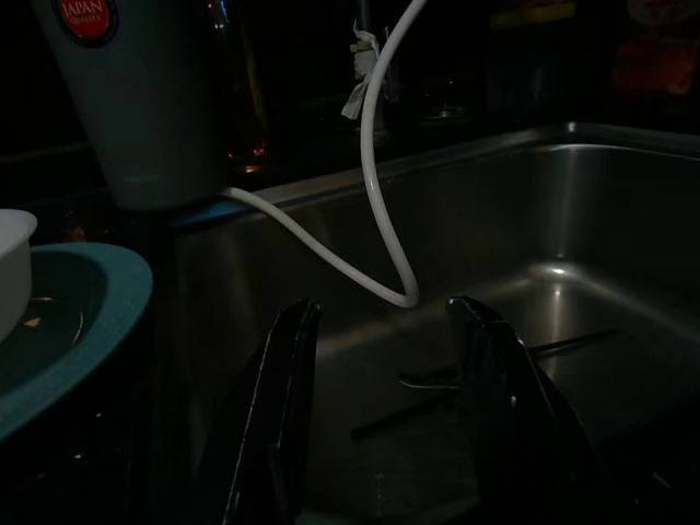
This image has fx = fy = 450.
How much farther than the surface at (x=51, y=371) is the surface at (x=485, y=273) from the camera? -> ~403mm
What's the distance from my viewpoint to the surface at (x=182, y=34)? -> ~362mm
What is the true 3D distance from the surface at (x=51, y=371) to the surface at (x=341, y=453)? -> ~289mm
